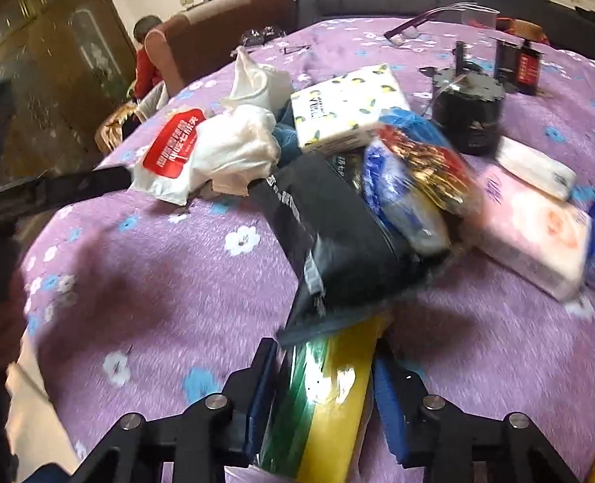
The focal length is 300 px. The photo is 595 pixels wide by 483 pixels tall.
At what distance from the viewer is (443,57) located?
0.328 meters

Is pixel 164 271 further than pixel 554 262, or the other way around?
pixel 164 271

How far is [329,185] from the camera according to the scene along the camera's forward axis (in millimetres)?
132

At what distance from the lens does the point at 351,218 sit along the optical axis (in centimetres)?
11.9

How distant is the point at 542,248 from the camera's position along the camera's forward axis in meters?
0.108

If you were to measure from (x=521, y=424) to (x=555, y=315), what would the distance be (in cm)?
8.8

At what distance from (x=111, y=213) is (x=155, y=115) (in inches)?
9.40

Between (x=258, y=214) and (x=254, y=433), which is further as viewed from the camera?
(x=258, y=214)

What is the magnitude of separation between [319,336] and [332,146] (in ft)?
0.378

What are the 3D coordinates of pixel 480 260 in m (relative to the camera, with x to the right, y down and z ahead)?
(0.099, 0.008, 0.137)

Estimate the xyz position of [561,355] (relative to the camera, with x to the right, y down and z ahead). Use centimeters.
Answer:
(12.7, 5.2, 9.0)

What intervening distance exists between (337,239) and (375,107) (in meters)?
0.097

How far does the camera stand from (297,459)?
0.285 ft

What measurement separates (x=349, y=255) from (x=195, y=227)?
139 mm

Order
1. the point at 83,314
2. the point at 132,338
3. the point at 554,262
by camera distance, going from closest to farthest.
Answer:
the point at 554,262, the point at 132,338, the point at 83,314

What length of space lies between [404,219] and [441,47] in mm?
440

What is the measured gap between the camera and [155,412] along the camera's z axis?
0.128 m

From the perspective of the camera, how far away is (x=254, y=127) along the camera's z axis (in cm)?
17.1

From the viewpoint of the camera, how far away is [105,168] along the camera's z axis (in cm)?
16.0

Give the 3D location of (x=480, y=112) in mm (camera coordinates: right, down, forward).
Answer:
(124, -95, 162)

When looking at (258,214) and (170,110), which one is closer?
(258,214)

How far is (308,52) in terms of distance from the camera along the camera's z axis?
424 mm

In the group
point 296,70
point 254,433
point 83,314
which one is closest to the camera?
point 254,433
